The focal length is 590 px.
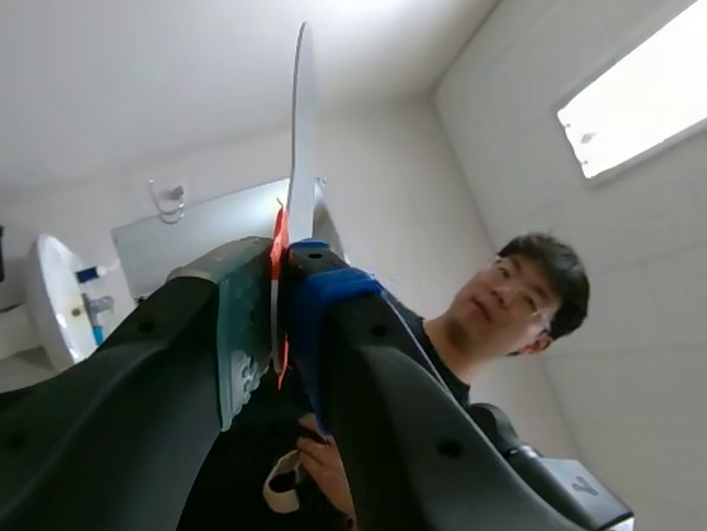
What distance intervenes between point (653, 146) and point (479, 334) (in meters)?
0.946

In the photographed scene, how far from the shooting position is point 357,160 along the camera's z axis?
2.523 m

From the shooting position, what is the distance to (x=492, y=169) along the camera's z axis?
7.622 feet

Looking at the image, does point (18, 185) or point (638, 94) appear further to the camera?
point (18, 185)

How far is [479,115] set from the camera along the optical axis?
2.285 m

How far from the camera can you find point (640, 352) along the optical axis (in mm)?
1858

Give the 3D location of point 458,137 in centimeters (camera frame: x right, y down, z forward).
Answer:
(44.2, -54.4, 249.9)

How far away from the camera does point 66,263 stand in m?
2.122

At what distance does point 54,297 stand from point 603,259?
178.6 centimetres

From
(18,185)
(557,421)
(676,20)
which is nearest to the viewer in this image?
(676,20)

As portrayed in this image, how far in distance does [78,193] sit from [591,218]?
1.905 m

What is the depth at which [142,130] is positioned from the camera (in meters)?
2.043

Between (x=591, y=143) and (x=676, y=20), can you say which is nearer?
(x=676, y=20)

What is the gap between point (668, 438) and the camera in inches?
73.20

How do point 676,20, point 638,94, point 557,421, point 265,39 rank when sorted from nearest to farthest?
point 676,20 < point 638,94 < point 265,39 < point 557,421

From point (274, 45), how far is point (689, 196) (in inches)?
49.02

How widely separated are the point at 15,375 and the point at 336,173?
1459mm

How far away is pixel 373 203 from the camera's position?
251.8 centimetres

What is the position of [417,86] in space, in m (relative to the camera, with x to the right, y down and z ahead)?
(0.266, -0.750, 2.449)

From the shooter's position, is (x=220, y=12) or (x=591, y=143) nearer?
(x=220, y=12)

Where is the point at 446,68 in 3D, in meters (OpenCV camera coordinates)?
(0.369, -0.791, 2.344)

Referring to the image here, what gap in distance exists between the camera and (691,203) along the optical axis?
4.904 ft

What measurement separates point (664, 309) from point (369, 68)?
49.78 inches
